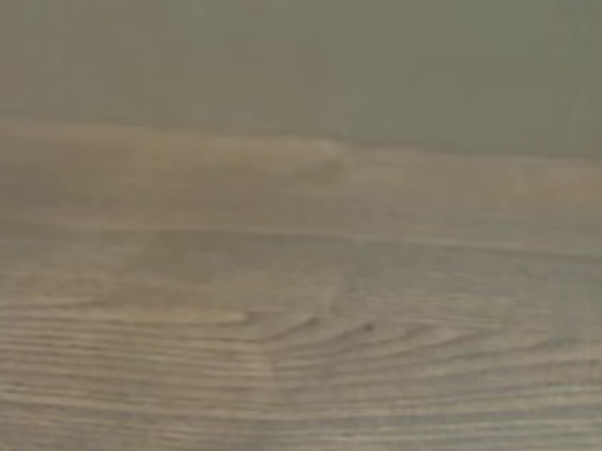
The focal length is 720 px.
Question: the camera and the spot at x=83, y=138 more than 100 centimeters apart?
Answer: no

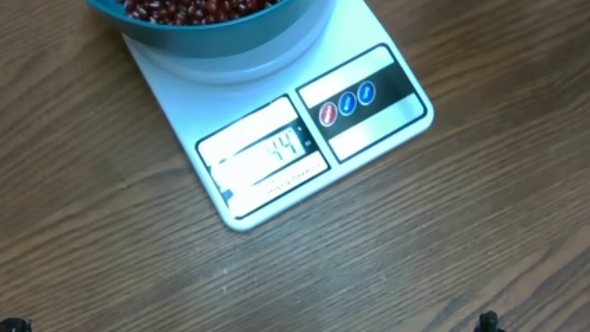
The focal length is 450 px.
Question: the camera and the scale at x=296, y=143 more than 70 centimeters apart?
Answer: no

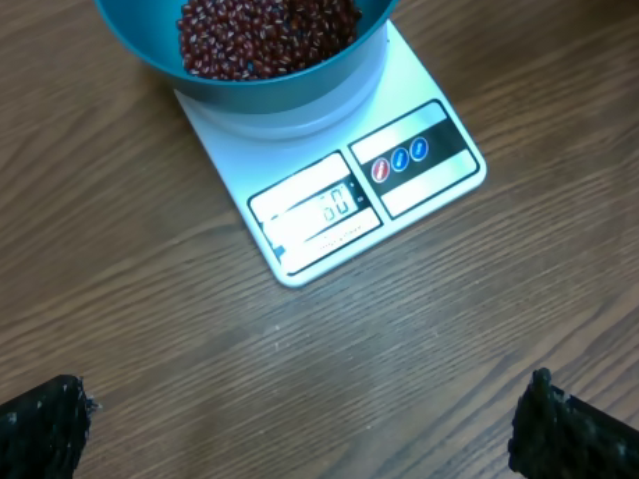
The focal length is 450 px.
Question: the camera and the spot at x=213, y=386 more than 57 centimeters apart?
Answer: no

